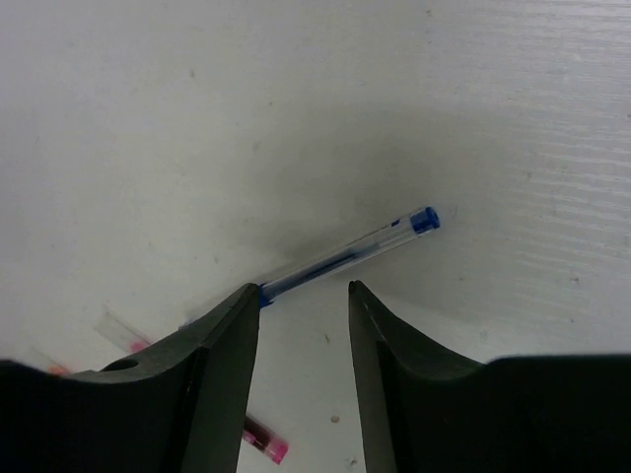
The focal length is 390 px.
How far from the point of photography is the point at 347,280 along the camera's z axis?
16.2 centimetres

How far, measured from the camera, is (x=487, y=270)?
0.451ft

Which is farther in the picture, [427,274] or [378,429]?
[427,274]

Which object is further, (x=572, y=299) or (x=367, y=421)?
(x=572, y=299)

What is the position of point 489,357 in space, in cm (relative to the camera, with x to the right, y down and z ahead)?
(6.6, 4.5, 14.8)

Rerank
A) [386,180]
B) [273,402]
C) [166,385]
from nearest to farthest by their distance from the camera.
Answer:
[166,385] → [386,180] → [273,402]

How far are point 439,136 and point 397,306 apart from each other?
68mm

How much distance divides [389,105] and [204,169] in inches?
3.43

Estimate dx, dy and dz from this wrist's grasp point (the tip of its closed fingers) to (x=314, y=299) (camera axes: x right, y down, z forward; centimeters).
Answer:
(0.4, 0.7, 2.4)

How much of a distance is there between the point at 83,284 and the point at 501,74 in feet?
0.825

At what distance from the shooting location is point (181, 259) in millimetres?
199

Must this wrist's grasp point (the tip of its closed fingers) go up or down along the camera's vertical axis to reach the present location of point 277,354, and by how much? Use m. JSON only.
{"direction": "down", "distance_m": 0.038}

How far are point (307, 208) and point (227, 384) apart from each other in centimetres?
8.4

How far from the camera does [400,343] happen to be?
0.281ft

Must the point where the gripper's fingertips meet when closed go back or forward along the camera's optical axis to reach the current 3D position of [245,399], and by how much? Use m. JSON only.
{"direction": "back", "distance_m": 0.035}

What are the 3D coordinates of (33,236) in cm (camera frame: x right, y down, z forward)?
(-18.4, -0.2, 24.9)

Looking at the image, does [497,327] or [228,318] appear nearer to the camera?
[228,318]

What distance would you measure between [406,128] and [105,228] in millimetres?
173

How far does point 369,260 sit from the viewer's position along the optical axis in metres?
0.155

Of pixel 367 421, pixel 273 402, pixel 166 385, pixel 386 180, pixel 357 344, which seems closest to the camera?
pixel 166 385

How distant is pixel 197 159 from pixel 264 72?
0.166ft

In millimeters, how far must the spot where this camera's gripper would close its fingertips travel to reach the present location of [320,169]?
47

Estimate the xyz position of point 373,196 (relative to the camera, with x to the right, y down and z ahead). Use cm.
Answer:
(2.1, -1.6, 14.6)

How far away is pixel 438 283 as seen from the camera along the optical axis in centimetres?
14.7

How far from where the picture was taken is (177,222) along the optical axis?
0.191 m

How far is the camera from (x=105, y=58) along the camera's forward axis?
176 millimetres

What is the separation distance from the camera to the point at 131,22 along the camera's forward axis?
0.538 ft
